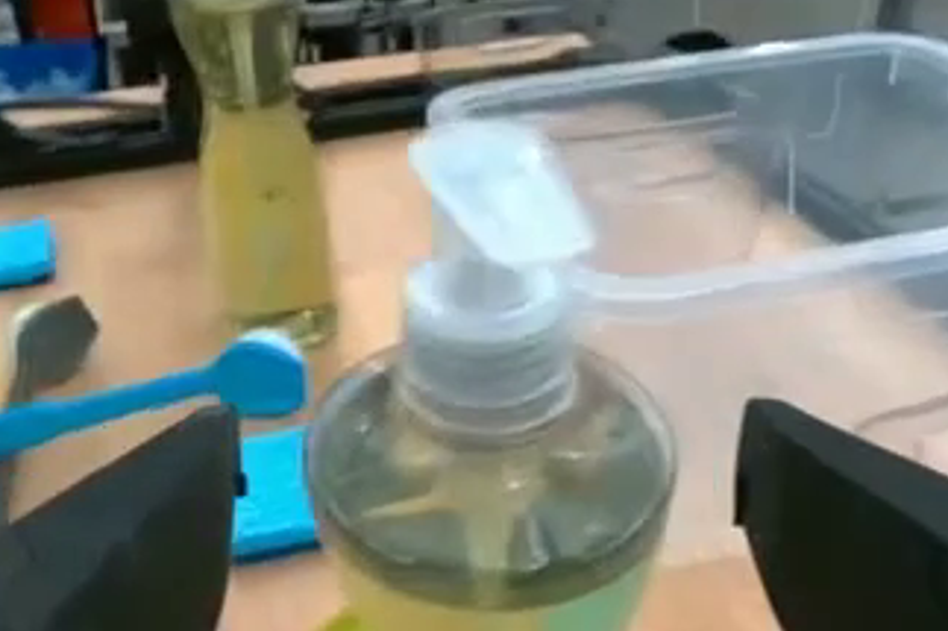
| measured fingertip distance to the soap bottle at (491, 465) | 38 millimeters |
| fingertips to the blue brush at (256, 374) along approach axis | 320 millimeters |
| the blue brush at (256, 374) left-right offset | left 76 millimeters |
